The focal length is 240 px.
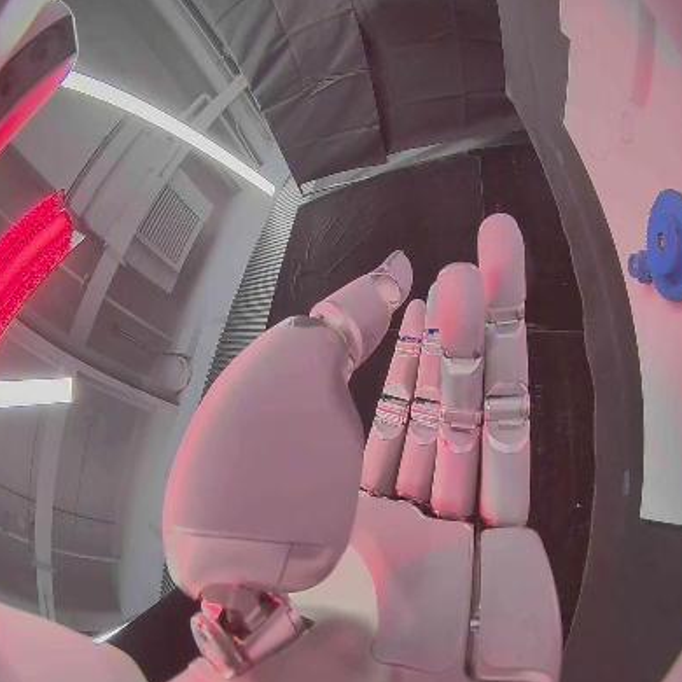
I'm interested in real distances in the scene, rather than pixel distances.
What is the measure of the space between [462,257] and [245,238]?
1590 millimetres

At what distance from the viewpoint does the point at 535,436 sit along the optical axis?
0.503 meters

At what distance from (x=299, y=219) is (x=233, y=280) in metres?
0.588

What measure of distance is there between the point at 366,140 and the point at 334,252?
0.565m

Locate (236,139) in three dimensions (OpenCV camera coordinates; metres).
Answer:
(-1.085, -1.691, 2.013)

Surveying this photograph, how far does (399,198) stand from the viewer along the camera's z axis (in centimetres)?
103.6

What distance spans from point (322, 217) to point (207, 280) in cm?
109.0

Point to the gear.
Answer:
[672,243]

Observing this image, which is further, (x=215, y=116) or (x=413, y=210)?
(x=215, y=116)

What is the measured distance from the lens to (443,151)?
1026 millimetres

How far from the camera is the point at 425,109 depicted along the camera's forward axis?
0.936m

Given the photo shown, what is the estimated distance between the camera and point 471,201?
831 millimetres

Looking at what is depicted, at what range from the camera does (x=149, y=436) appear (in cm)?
127.8

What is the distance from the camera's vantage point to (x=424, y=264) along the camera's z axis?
83.8cm

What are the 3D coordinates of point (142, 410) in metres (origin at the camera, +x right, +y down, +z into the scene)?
(-1.428, 0.373, 1.321)

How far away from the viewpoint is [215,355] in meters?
1.332

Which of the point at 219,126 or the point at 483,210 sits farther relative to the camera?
the point at 219,126

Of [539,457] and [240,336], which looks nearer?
[539,457]
